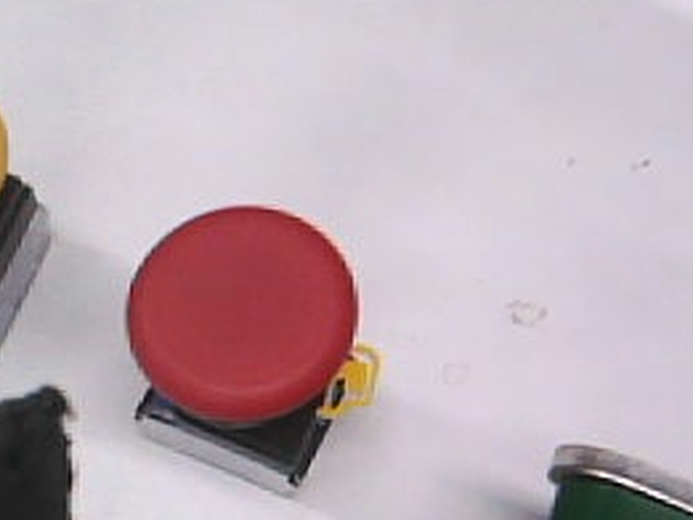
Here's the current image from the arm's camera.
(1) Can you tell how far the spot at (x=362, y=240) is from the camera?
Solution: about 12.3 inches
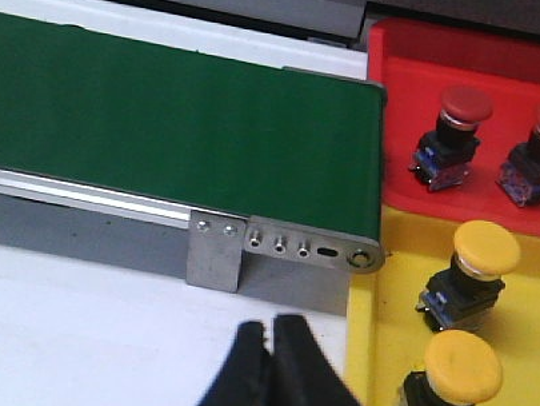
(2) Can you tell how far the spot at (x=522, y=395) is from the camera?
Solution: about 15.6 inches
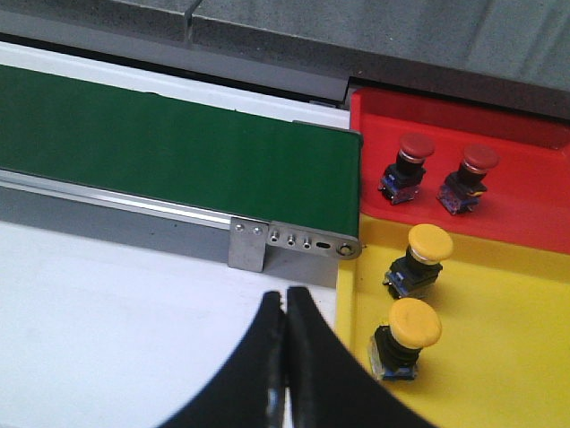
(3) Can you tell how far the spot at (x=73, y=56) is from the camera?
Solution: about 25.2 inches
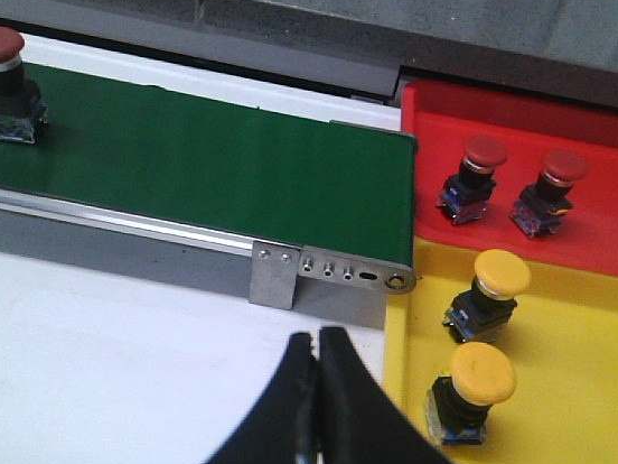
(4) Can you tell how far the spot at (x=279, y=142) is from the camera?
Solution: about 17.6 inches
